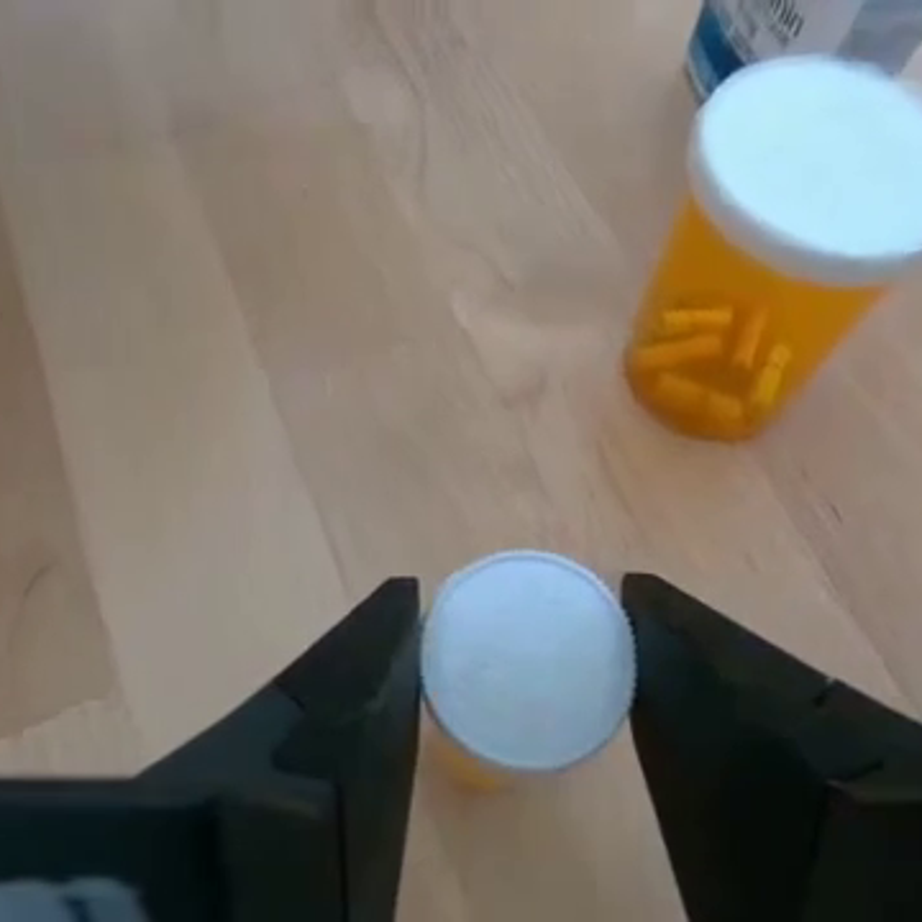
- If you rotated the image a full 360 degrees, which side of the white cap @ (526, 636) would the small orange bottle @ (828, 203) be on, left or right?
- Right.
- In image coordinates where x increases rightward, what sign, negative or positive, does the horizontal displacement from the small orange bottle @ (828, 203) to the white cap @ (526, 636) have?
- Negative.
